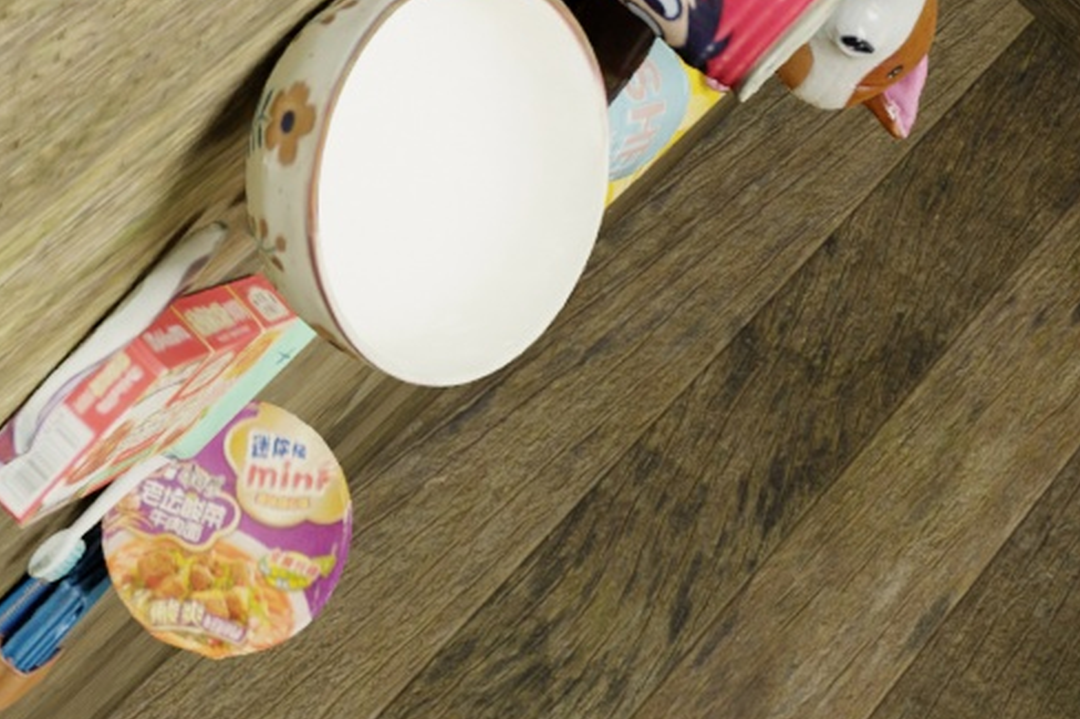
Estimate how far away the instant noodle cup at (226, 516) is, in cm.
93.5
